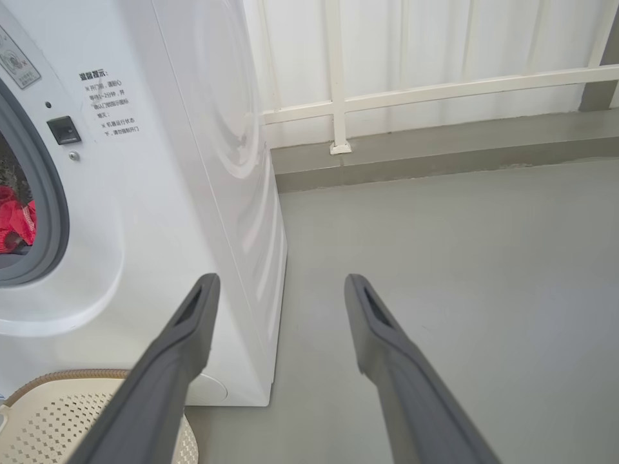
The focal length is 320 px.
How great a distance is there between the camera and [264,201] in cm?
57.5

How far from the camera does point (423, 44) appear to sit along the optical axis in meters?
1.01

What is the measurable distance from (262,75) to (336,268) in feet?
2.23

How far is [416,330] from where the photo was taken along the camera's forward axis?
600 mm

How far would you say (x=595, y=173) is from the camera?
933 millimetres

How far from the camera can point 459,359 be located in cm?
54.7

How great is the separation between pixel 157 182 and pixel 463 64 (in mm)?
1103

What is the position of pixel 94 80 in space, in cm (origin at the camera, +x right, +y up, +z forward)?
(-15.4, 11.0, 20.9)

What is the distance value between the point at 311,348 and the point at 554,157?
956mm

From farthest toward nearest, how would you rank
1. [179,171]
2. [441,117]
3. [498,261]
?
[441,117] → [498,261] → [179,171]

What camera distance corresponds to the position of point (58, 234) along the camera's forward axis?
0.31 meters

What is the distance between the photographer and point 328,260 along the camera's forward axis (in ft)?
2.59

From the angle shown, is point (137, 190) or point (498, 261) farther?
point (498, 261)

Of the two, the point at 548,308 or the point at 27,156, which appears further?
the point at 548,308

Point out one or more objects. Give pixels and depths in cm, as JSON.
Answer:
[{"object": "white railing", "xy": [439, 89], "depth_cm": 105.8}]

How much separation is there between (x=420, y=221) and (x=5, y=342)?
34.90 inches

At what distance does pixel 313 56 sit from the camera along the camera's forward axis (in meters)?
1.01

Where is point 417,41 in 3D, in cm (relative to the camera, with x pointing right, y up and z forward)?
(32.9, 58.6, 101.0)
